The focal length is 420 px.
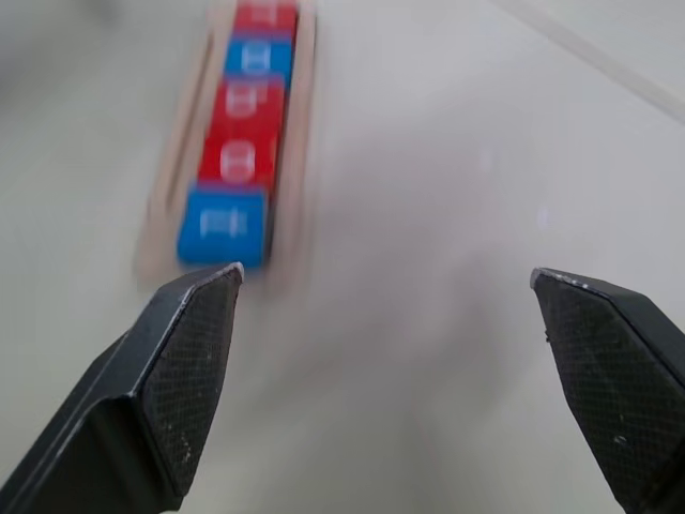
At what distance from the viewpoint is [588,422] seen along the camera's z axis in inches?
3.06

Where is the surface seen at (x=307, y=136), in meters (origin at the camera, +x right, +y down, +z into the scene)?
(-0.013, -0.053, 0.186)

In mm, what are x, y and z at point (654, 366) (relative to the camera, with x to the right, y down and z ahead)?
(47, 16, 62)

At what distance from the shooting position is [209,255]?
0.156 m

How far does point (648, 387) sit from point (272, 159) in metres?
0.146

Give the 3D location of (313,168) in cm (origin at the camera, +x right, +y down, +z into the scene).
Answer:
(-1.0, -3.7, 17.7)

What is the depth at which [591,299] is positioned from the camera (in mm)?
78

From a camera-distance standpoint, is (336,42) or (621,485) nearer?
(621,485)

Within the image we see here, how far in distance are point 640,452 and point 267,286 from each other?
11.3cm

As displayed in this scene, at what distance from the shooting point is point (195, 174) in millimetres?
176

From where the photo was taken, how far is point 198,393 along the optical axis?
74 mm

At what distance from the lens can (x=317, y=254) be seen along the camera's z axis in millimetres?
157

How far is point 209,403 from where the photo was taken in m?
0.080

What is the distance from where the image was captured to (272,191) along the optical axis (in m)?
0.170

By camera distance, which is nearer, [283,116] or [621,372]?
[621,372]

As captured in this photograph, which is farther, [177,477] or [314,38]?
[314,38]

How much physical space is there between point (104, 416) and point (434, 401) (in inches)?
3.99

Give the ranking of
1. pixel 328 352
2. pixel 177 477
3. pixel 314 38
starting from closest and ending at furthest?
pixel 177 477 < pixel 328 352 < pixel 314 38

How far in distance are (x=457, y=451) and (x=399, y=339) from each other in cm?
3.8

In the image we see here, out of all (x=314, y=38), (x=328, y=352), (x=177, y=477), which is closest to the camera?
(x=177, y=477)

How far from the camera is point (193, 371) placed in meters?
0.072

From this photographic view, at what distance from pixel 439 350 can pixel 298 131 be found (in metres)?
0.111

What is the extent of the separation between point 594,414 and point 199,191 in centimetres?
14.5
